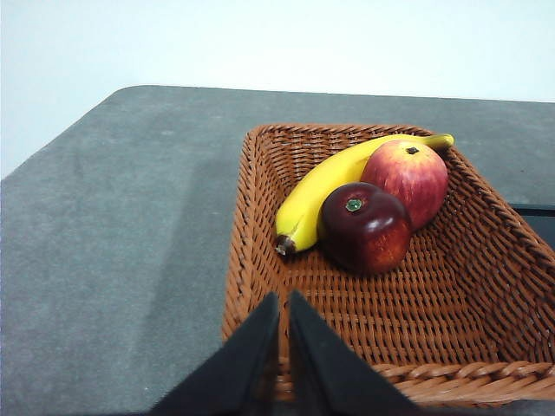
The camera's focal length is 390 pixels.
From the viewpoint of this photo, the wicker basket at x=261, y=261 is 9.6 inches away.
Of pixel x=351, y=198 and pixel x=54, y=167, the one in front from the camera's view is pixel x=351, y=198.
In this photo, of pixel x=108, y=125 and pixel x=381, y=353, the more distant one is pixel x=108, y=125.
The real-world distance between pixel x=54, y=167 and the wicker basket at x=261, y=261 is approximately 12.3 inches.
Checking pixel x=399, y=42 against pixel x=395, y=208, the farther from the camera turns out to be pixel x=399, y=42.
From pixel x=395, y=208 to pixel x=108, y=125 it is 17.2 inches.
